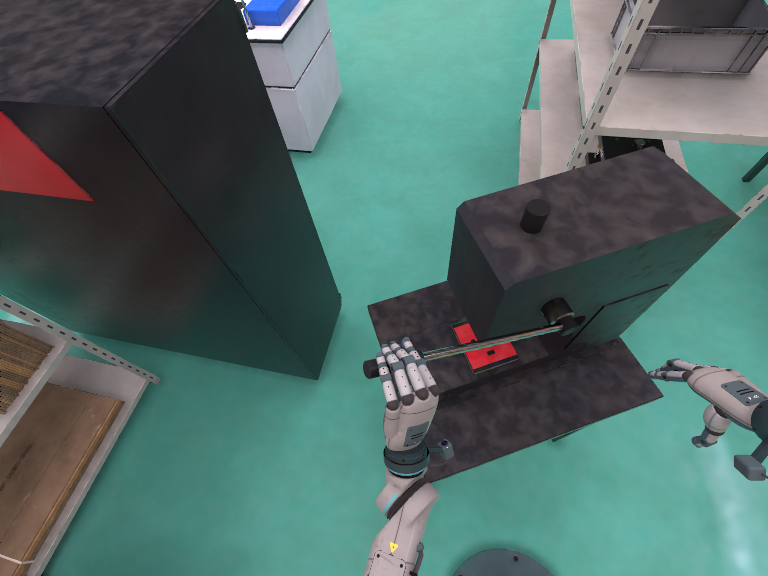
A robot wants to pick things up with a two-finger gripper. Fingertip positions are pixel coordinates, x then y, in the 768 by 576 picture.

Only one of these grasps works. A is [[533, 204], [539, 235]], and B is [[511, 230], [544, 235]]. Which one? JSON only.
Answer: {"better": "A", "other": "slips"}

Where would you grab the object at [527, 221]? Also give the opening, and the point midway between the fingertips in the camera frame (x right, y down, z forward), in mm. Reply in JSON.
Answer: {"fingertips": [[516, 214], [550, 224]], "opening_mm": 59, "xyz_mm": [263, -120, 628]}

